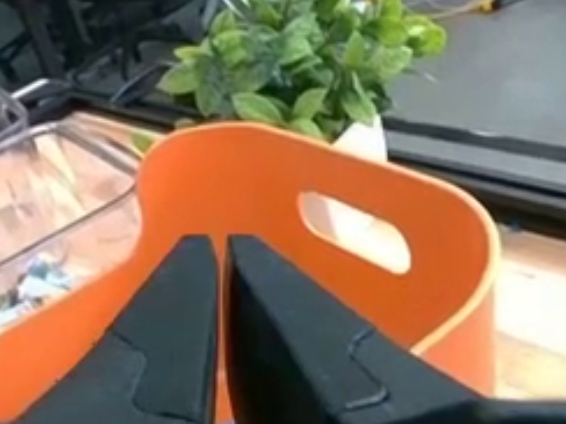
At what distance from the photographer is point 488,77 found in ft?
8.82

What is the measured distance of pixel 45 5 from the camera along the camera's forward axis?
2.34 metres

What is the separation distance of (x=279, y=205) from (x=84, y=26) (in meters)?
2.38

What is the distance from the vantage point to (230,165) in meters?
0.34

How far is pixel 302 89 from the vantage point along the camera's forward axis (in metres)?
0.39

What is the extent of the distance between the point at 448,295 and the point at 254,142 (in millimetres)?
111

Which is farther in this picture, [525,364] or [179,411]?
[525,364]

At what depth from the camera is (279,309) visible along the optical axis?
0.267 feet

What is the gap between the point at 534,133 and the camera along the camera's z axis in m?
2.32

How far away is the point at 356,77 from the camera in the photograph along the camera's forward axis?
38.7 centimetres

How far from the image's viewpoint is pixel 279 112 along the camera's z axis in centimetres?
37.9

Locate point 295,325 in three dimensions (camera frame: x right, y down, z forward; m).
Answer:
(0.001, 0.011, 0.078)

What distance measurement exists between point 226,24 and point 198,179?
92mm

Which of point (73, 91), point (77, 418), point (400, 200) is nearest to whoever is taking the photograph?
point (77, 418)

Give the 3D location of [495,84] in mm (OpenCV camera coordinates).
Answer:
(685, -429, 2627)

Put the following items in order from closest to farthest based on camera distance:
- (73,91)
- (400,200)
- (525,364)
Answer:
(400,200)
(525,364)
(73,91)

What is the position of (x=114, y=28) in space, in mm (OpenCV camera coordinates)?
(-592, -646, 2564)

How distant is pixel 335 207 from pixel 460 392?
256mm

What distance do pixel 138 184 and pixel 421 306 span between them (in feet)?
0.47

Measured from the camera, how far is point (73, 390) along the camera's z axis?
6.2cm
